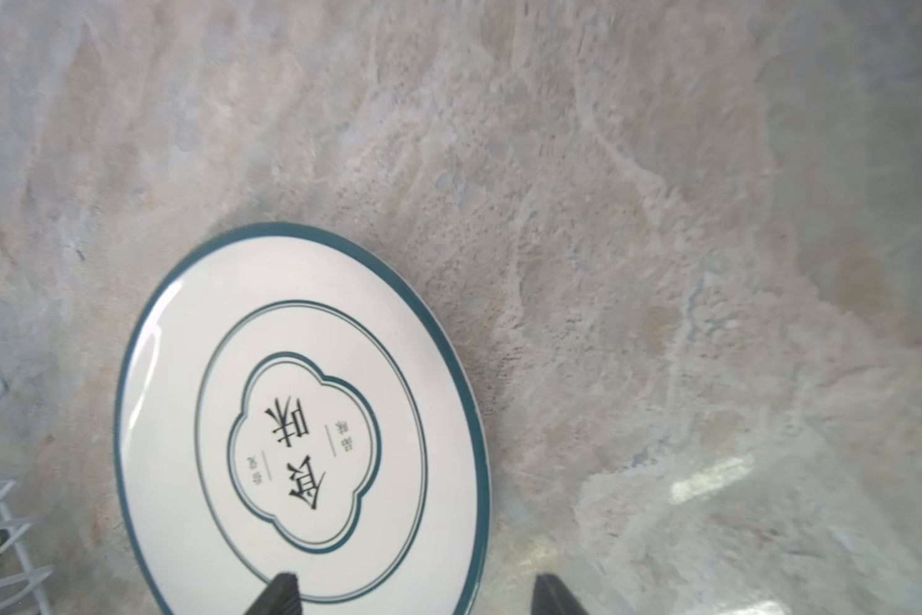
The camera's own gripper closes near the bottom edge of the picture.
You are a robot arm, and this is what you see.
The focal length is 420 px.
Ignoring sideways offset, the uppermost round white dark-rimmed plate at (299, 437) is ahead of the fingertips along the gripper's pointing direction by 78 millimetres.
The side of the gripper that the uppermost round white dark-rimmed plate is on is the left.
